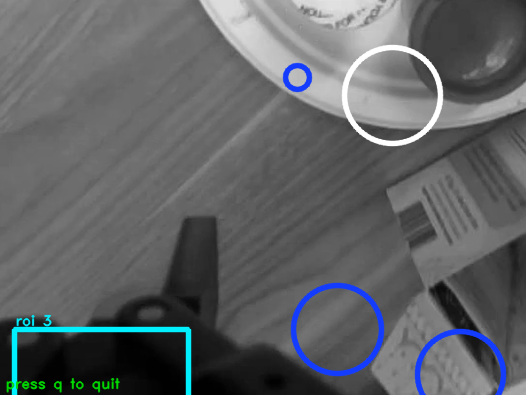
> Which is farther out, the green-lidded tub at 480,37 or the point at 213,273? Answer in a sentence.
Seen from the camera, of the green-lidded tub at 480,37 and the point at 213,273 the further one is the green-lidded tub at 480,37.
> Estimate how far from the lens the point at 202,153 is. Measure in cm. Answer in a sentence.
The camera is separated from the point at 202,153 by 33.9 cm.
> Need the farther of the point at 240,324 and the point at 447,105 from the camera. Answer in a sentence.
Of the point at 240,324 and the point at 447,105, the one with the larger depth is the point at 240,324.
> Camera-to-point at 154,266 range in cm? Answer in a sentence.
The point at 154,266 lies at roughly 36.9 cm from the camera.
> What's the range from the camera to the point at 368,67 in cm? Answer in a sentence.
In camera coordinates, the point at 368,67 has a depth of 30.7 cm.
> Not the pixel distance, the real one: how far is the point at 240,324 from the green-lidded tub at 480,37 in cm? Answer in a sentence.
The segment joining the point at 240,324 and the green-lidded tub at 480,37 has a length of 20.4 cm.
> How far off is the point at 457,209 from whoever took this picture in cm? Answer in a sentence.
The scene depth at the point at 457,209 is 30.4 cm.
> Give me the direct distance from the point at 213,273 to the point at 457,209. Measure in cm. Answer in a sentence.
In the real scene, the point at 213,273 and the point at 457,209 are separated by 18.9 cm, point to point.
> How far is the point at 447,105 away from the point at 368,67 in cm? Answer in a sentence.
Going straight from the point at 447,105 to the point at 368,67 covers 3.8 cm.
